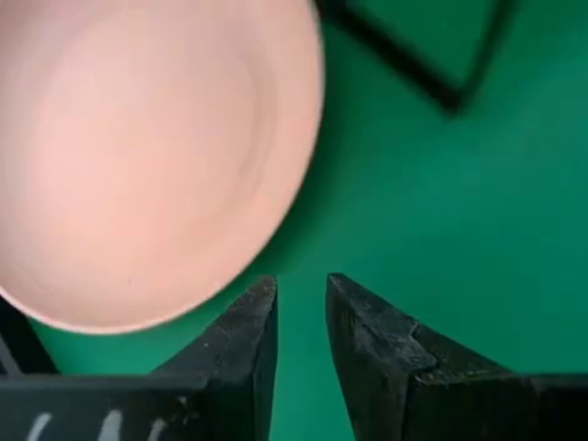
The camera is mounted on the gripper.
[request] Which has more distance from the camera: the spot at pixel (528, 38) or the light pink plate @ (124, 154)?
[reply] the light pink plate @ (124, 154)
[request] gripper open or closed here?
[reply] Open
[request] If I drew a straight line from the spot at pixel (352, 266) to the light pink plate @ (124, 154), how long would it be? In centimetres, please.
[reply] 13.0 centimetres
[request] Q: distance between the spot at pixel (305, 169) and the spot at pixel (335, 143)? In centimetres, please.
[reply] 2.3 centimetres
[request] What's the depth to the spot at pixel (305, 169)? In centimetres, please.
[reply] 16.5 centimetres
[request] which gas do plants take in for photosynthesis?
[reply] Carbon dioxide
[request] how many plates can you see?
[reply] One
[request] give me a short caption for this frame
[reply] Gripper above a green surface
